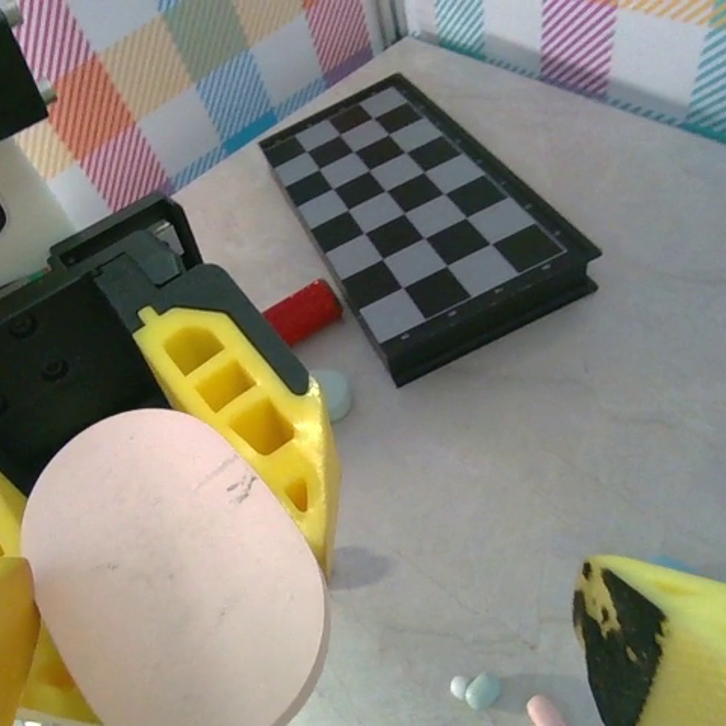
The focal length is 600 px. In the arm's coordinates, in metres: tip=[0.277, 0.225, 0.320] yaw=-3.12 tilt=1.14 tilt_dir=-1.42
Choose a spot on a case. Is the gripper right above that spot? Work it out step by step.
Case: at (179, 583)
Where the gripper would land: (307, 589)
Error right in the picture ≈ -0.018 m
Error up in the picture ≈ 0.000 m
Picture right, in the arm's axes = (cos(yaw), sin(yaw)) = (cos(-3.12), sin(-3.12)) = (-1.000, -0.022)
Picture up, in the arm's axes = (-sin(yaw), cos(yaw)) = (0.022, -1.000)
Move = error right · picture right + error up · picture up = -0.018 · (-1.000, -0.022) + 0.000 · (0.022, -1.000) = (0.018, 0.000) m
New position = tip + move = (0.277, 0.225) + (0.018, 0.000) = (0.295, 0.225) m
Distance to move = √(0.018² + 0.000²) = 0.018 m
Lined up (within 0.02 m)? 0.018 < 0.02, so yes
